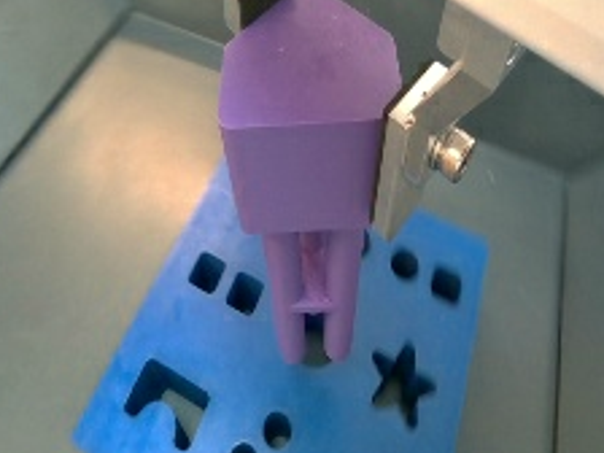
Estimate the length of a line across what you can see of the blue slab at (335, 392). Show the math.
Physical span ≈ 22.8 cm
Opposite edges: (123, 345), (457, 420)
Span in pixels = sqrt((457 - 123)^2 + (420 - 345)^2) = 342 px
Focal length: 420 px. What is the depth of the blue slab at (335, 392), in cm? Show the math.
Distance = focal length * physical span / span in pixels = 420 * 22.8 / 342 = 28.0 cm
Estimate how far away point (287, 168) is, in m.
0.125
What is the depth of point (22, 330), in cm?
34.5
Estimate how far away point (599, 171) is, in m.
0.388
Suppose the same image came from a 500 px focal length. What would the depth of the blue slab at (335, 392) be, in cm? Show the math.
Distance = focal length * physical span / span in pixels = 500 * 22.8 / 342 = 33.3 cm
